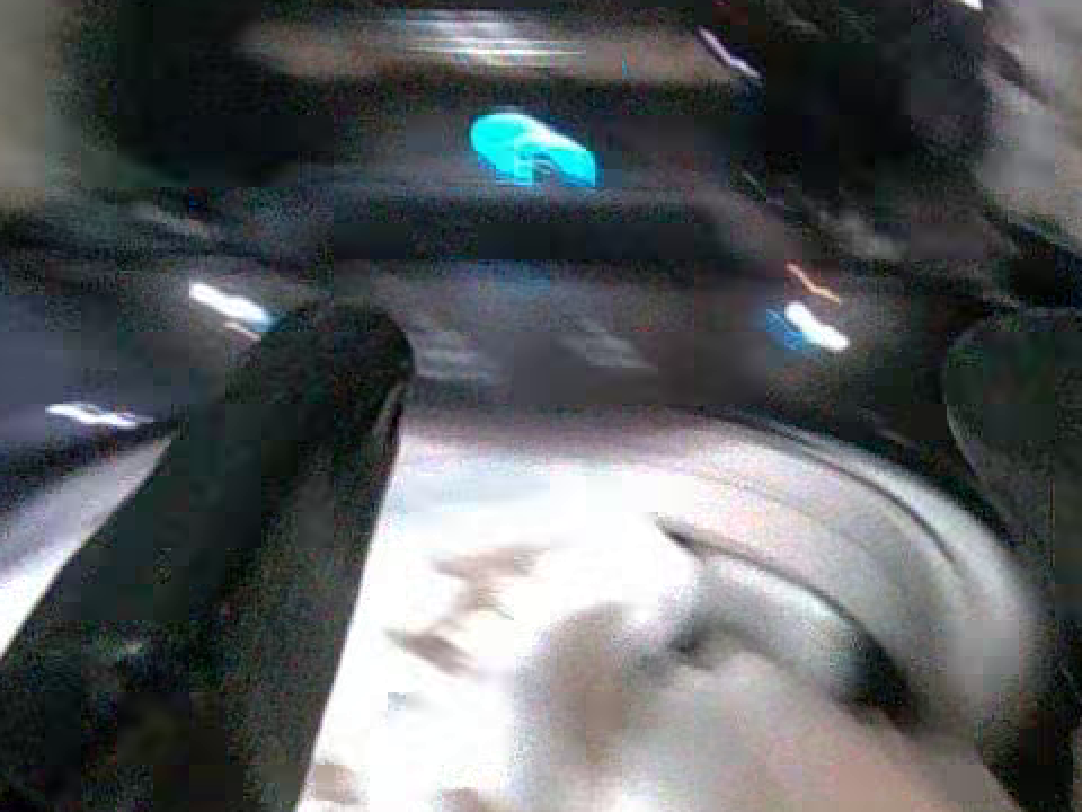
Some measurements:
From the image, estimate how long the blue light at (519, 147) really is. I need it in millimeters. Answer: 57 mm.
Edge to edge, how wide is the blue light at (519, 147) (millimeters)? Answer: 31 mm.
